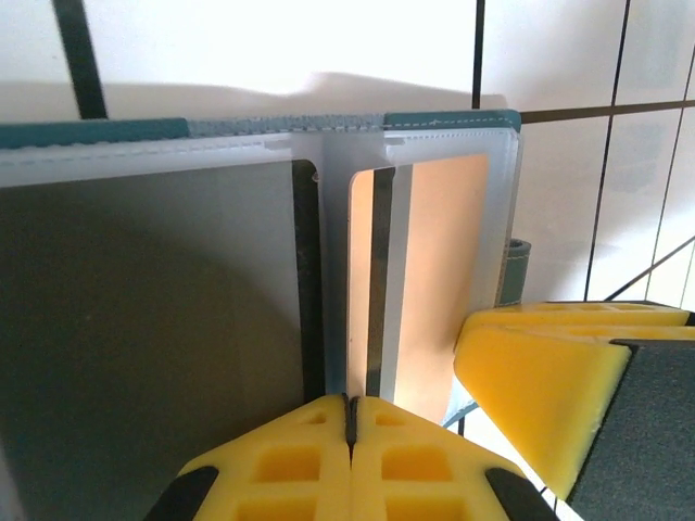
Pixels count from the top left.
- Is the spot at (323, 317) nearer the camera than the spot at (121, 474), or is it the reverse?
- The spot at (121, 474).
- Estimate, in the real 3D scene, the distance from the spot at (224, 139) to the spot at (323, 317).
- 0.043 m.
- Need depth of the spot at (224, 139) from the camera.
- 0.075 m.
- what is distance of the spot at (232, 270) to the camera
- 0.079 m.
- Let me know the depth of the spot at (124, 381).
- 0.071 m.
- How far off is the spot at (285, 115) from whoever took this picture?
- 0.086 m.
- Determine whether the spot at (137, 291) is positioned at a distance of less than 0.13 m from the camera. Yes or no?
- Yes.
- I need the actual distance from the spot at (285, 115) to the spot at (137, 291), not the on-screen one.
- 0.044 m.
